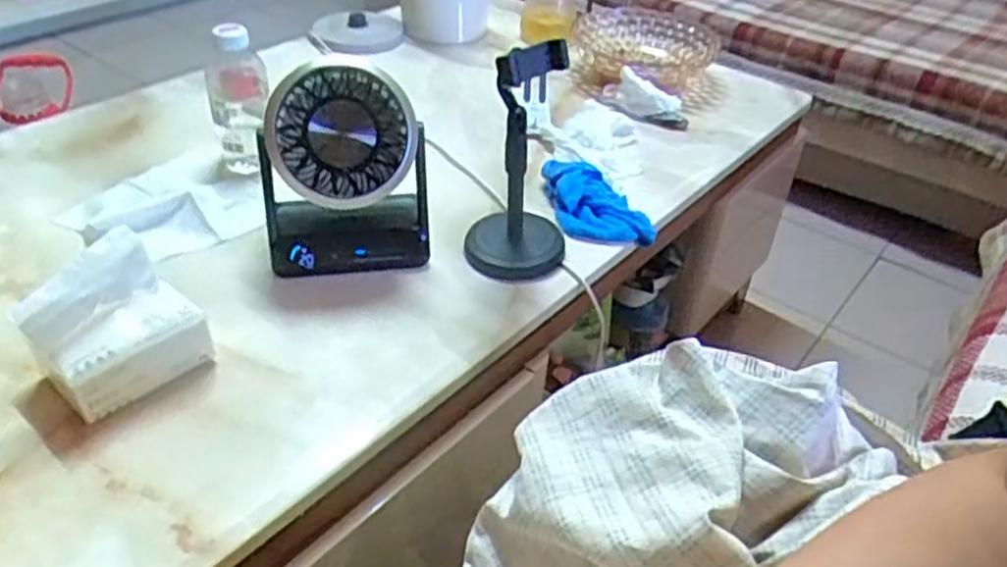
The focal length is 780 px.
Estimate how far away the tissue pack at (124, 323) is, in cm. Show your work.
Edges: (66, 264), (159, 387)
Actual size ≈ 12.9 cm
Size in pixels = √((159 − 66)² + (387 − 264)²) = 154 px
Distance from the camera = focal length × actual size ÷ size in pixels = 780 × 12.9 ÷ 154 = 65.3 cm
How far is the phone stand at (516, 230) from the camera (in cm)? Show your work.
Edges: (518, 47), (511, 282)
Actual size ≈ 23.9 cm
Size in pixels = √((518 − 511)² + (282 − 47)²) = 235 px
Distance from the camera = focal length × actual size ÷ size in pixels = 780 × 23.9 ÷ 235 = 79.3 cm
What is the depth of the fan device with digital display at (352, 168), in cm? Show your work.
Edges: (343, 56), (343, 274)
Actual size ≈ 22.1 cm
Size in pixels = 274 − 56 = 218 px
Distance from the camera = focal length × actual size ÷ size in pixels = 780 × 22.1 ÷ 218 = 79.1 cm
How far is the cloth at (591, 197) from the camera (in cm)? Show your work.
Edges: (552, 159), (642, 247)
Actual size ≈ 15.2 cm
Size in pixels = √((642 − 552)² + (247 − 159)²) = 126 px
Distance from the camera = focal length × actual size ÷ size in pixels = 780 × 15.2 ÷ 126 = 94.1 cm
